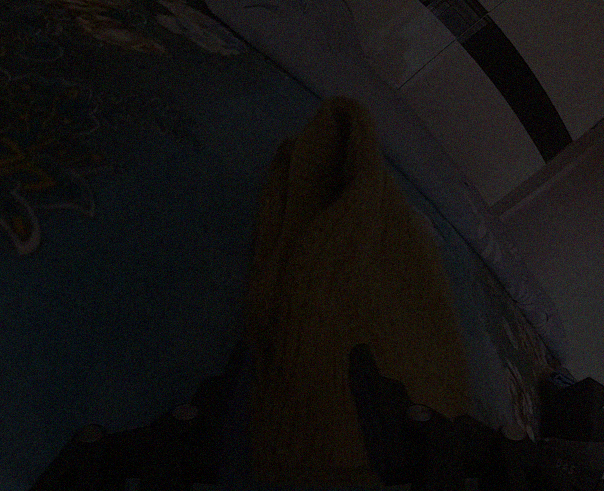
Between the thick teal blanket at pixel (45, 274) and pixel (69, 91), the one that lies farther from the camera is pixel (69, 91).
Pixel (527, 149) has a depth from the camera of 169.8 cm.
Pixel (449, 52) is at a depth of 149.1 cm.
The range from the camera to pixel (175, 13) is 42.2 cm.
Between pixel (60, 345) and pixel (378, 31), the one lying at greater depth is pixel (378, 31).
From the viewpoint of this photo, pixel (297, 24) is 65.0 cm away.
